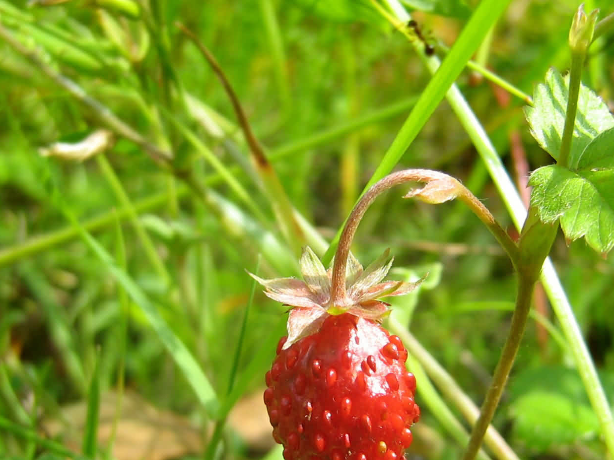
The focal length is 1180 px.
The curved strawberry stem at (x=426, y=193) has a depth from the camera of 7.9 centimeters.
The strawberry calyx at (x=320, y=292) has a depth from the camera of 8.6 centimeters.
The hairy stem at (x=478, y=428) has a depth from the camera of 8.9 centimeters.
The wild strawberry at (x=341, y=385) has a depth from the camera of 8.1 centimeters.
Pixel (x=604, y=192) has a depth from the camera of 8.0 centimeters.
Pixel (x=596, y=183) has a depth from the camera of 8.1 centimeters.
